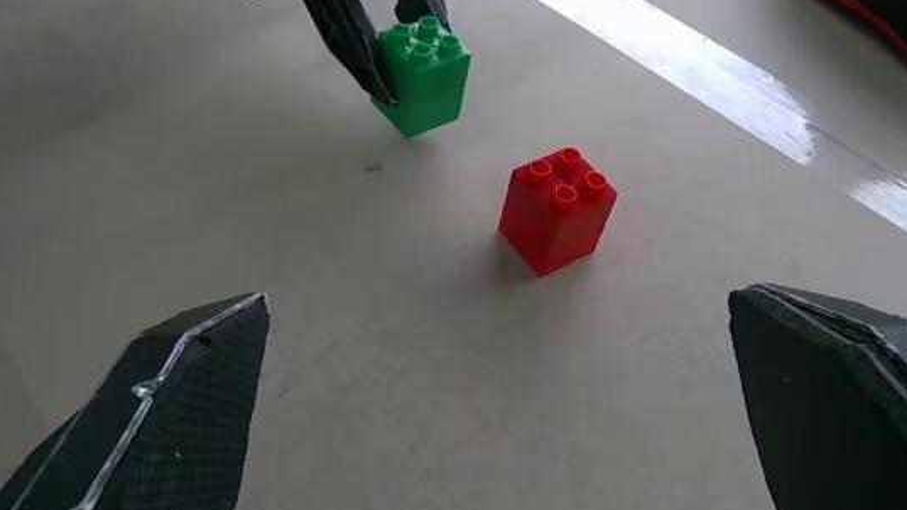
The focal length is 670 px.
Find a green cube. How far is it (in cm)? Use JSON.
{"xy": [426, 56], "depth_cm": 27.9}
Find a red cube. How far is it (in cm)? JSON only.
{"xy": [558, 208], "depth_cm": 24.9}
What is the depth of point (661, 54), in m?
0.38
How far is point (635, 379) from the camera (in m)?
0.24
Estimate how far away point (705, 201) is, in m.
0.30
